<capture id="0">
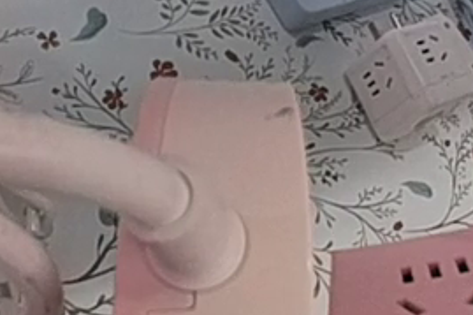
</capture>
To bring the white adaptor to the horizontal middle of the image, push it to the left.
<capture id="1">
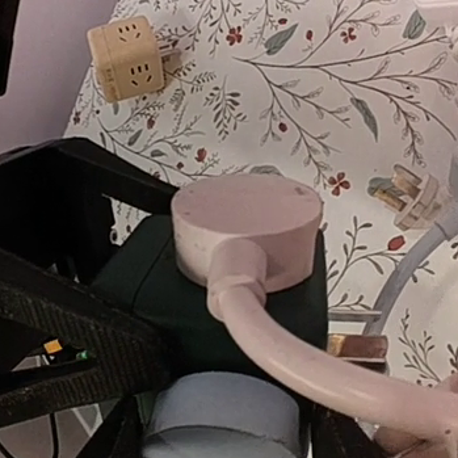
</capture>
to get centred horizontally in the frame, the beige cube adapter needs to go right.
